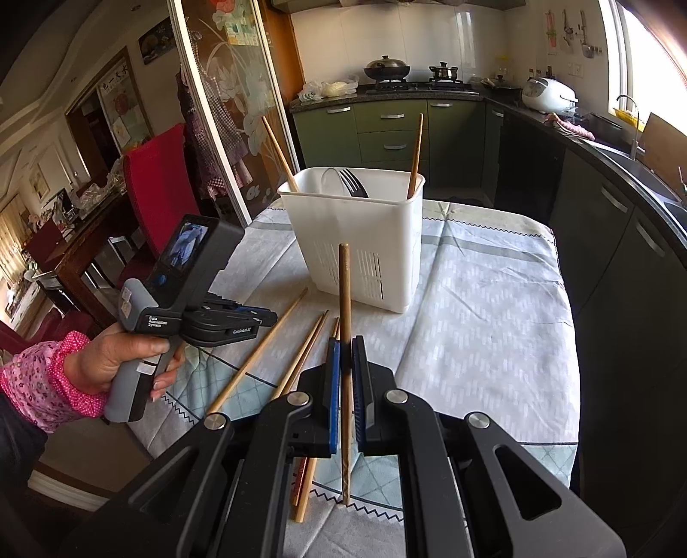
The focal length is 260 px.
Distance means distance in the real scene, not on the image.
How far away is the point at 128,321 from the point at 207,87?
1.001m

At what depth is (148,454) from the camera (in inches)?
8.65

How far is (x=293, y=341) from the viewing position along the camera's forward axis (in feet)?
1.048

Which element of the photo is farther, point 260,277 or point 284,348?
point 260,277

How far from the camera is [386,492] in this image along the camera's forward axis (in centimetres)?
18.1

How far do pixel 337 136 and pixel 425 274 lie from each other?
155.1 cm

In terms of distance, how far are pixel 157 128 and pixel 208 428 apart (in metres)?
3.199

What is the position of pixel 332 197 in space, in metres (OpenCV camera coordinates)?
(-0.008, -0.077, 0.229)

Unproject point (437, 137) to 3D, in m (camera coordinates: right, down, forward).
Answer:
(0.631, -0.958, 1.466)

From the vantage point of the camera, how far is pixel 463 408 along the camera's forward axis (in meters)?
0.223

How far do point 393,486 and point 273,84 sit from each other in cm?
177.6

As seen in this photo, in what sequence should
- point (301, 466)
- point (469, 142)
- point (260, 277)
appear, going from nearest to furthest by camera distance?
point (301, 466) → point (260, 277) → point (469, 142)

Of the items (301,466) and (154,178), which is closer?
(301,466)

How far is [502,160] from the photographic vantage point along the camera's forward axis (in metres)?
1.213

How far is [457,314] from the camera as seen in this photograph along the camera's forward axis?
0.986 feet

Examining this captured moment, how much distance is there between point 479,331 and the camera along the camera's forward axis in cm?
27.9

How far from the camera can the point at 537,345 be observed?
0.806ft

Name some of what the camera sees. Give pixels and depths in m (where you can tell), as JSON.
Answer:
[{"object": "stove", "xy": [390, 86], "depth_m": 1.445}, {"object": "caddy", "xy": [357, 241], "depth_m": 0.257}, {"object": "rice cooker", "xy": [548, 92]}, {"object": "cloth-covered dining table", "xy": [485, 301], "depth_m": 0.306}]
